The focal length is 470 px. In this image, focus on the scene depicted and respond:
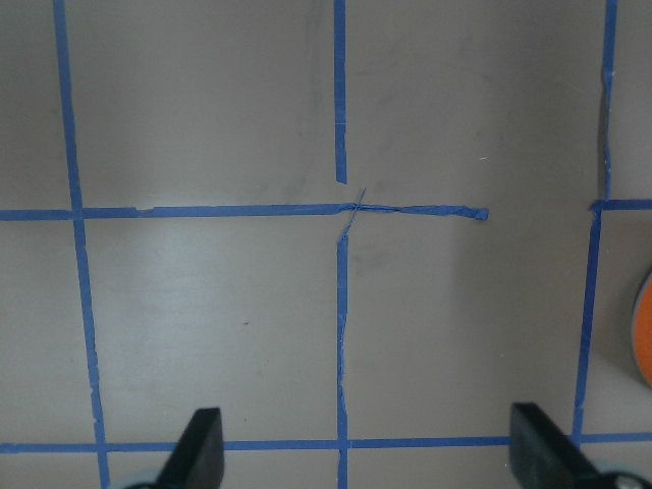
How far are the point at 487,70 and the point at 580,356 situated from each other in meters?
0.283

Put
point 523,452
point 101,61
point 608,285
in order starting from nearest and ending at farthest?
1. point 523,452
2. point 101,61
3. point 608,285

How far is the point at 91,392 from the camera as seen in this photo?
1.513ft

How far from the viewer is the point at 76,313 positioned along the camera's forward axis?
44.8 centimetres

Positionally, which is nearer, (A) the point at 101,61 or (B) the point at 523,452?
(B) the point at 523,452

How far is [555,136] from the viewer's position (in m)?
0.423

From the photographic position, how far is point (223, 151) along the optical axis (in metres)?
0.424

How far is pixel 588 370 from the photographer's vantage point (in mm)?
458

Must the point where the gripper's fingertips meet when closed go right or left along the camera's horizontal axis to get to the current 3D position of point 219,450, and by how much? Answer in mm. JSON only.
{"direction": "left", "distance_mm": 45}

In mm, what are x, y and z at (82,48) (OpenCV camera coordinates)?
(-214, -173, 411)

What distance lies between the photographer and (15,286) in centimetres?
44.4

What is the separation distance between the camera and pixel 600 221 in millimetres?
435

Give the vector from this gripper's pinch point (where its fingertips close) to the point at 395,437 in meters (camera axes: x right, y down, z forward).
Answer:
(0.056, 0.132, 0.309)

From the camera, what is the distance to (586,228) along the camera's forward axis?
17.18 inches

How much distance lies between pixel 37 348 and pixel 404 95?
1.378ft

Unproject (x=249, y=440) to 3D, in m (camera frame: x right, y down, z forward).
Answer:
(-0.078, 0.193, 0.469)

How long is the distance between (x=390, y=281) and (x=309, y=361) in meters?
0.110

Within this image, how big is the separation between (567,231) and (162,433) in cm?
43.5

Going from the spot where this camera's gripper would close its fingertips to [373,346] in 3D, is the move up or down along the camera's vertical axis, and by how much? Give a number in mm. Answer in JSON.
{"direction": "down", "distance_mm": 39}

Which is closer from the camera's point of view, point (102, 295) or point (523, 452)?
point (523, 452)

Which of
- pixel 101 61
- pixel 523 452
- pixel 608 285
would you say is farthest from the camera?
pixel 608 285

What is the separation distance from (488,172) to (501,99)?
0.065 metres

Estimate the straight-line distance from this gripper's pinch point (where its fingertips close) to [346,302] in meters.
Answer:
0.286

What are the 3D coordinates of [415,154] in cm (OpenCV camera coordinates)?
(7.9, -8.3, 42.5)

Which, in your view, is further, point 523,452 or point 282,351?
point 282,351

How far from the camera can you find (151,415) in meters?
0.465

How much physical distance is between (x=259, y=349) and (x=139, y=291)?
0.126m
